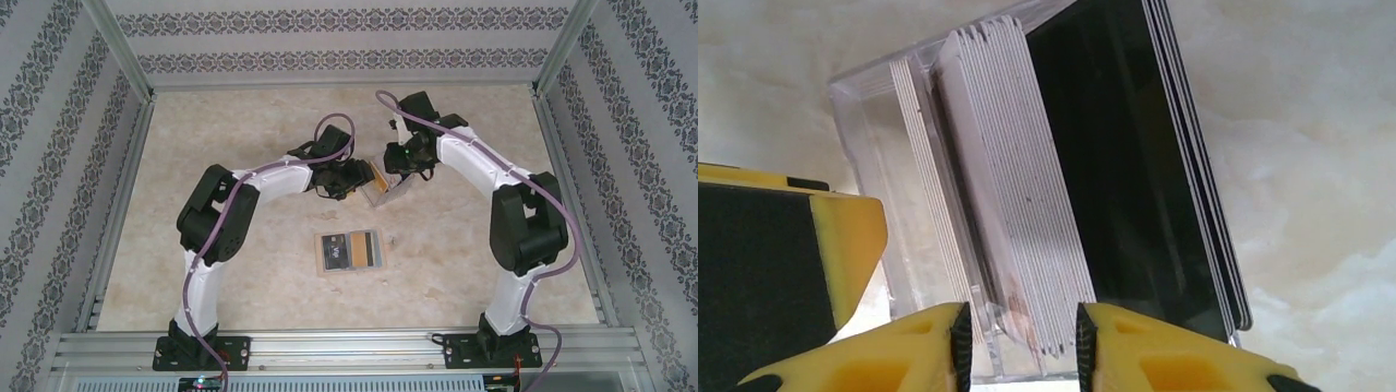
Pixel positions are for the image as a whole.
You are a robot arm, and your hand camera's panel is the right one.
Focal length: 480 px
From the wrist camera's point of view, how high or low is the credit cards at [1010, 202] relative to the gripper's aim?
11 mm up.
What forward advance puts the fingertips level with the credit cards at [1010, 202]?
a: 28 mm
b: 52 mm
a: 28 mm
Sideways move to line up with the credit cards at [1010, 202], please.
3 mm left.
